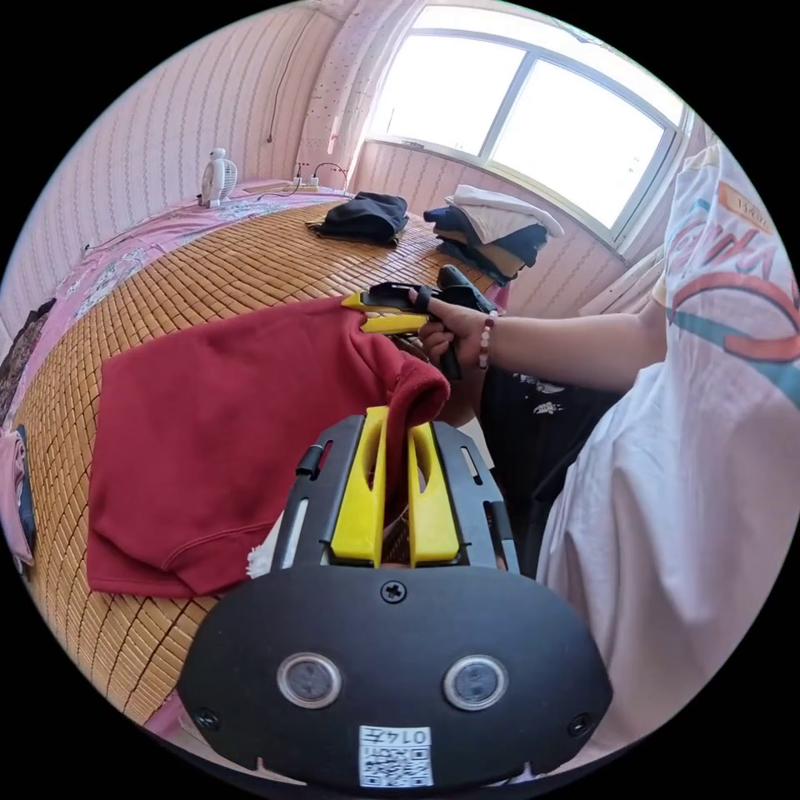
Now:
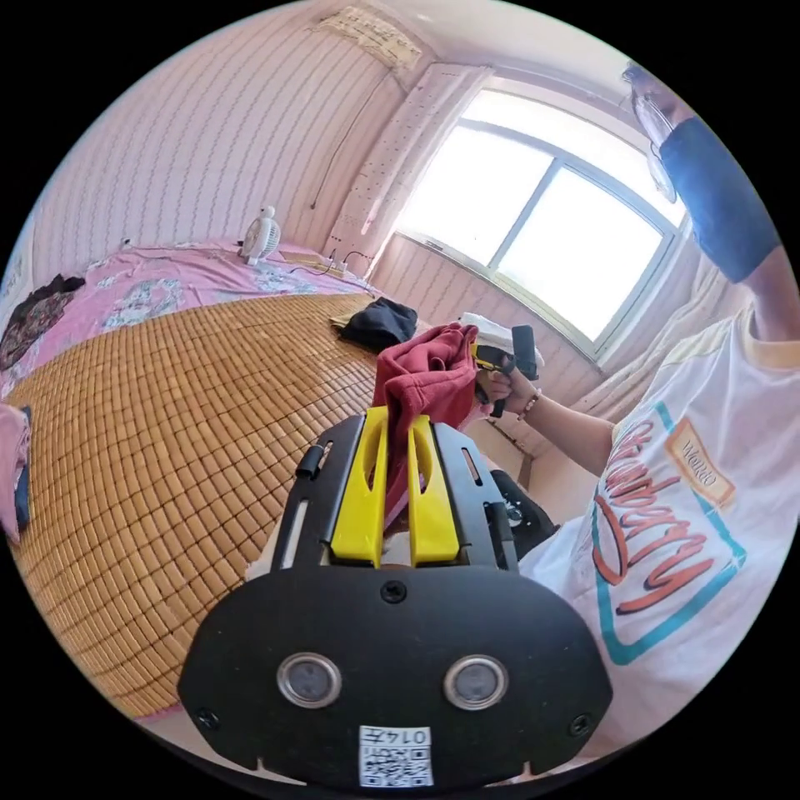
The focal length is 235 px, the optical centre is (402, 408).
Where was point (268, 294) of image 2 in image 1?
[235, 221]
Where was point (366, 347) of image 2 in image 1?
[350, 238]
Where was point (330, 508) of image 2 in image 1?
on the gripper
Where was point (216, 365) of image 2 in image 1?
[182, 293]
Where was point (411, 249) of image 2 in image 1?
[388, 152]
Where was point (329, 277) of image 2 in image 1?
[301, 194]
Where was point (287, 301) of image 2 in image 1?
[256, 221]
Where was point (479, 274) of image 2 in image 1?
[471, 163]
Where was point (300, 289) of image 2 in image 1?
[269, 210]
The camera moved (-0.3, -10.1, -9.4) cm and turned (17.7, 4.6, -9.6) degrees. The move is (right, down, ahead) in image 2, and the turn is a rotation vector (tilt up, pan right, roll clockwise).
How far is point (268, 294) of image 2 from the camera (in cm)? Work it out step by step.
Same point in image 1: (235, 221)
Lens distortion: too large to triangulate
Depth by eye ≈ 73.0 cm
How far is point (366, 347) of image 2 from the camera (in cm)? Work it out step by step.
Same point in image 1: (350, 238)
Lens distortion: too large to triangulate
Depth by eye ≈ 74.3 cm
